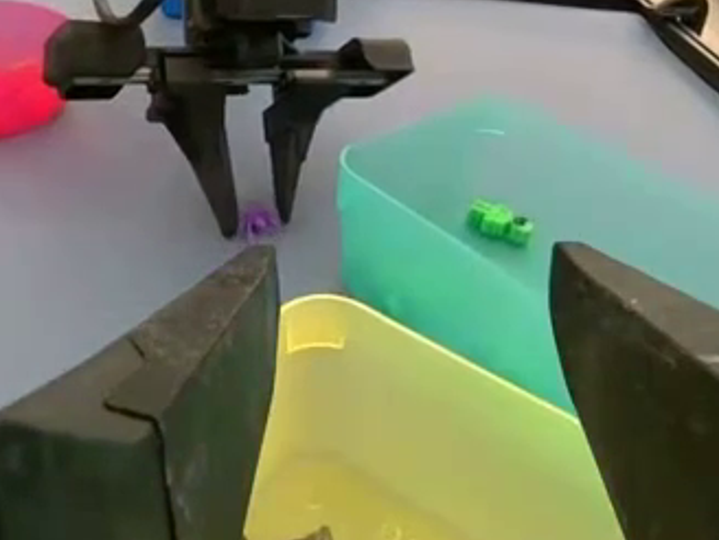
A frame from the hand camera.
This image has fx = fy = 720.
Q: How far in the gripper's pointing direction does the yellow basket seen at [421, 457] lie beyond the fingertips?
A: 89 millimetres
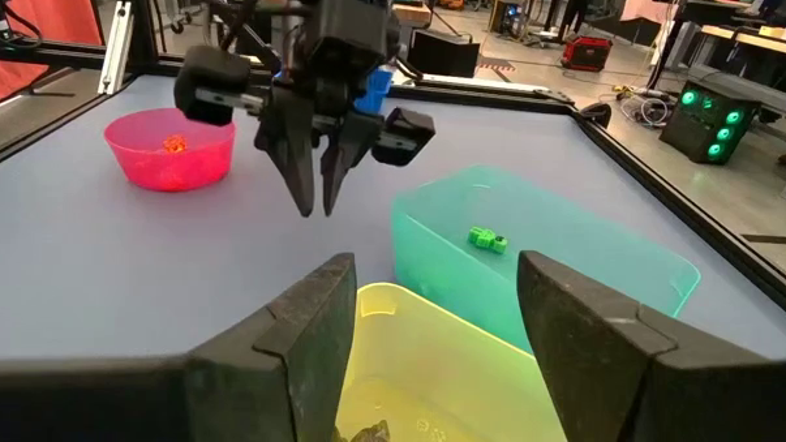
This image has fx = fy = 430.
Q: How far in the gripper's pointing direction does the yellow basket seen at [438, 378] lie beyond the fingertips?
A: 89 millimetres
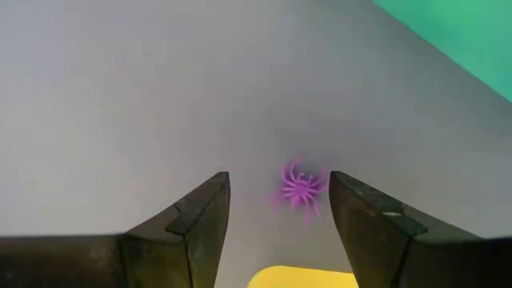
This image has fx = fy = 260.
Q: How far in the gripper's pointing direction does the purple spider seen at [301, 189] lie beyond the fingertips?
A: 20 millimetres
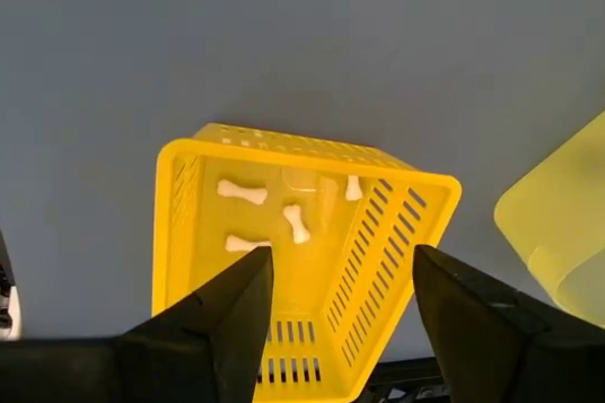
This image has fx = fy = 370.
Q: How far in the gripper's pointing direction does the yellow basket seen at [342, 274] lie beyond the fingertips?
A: 99 millimetres
